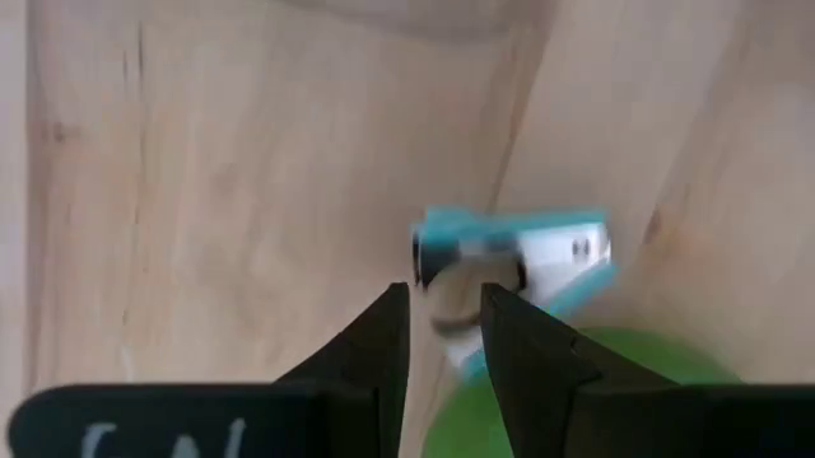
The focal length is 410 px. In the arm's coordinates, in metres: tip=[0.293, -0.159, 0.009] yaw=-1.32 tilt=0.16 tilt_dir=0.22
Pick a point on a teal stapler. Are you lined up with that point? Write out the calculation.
Teal stapler: at (517, 260)
Spot straight below the gripper: (444, 289)
Gap right in the image: about 0.021 m
Gap up in the image: about 0.010 m
Image right, in the arm's axes = (cos(yaw), sin(yaw)) = (cos(-1.32), sin(-1.32)) = (0.248, -0.969)
Image up, in the arm's axes = (-sin(yaw), cos(yaw)) = (0.969, 0.248)
Move = gap right * image right + gap up * image up = 0.021 * (0.248, -0.969) + 0.010 * (0.969, 0.248) = (0.015, -0.018) m
Target = tip + move = (0.293, -0.159) + (0.015, -0.018) = (0.308, -0.177) m
Length of the move = sqrt(0.015^2 + (-0.018)^2) = 0.023 m
Lined up (within 0.02 m)? 0.023 >= 0.02, so no
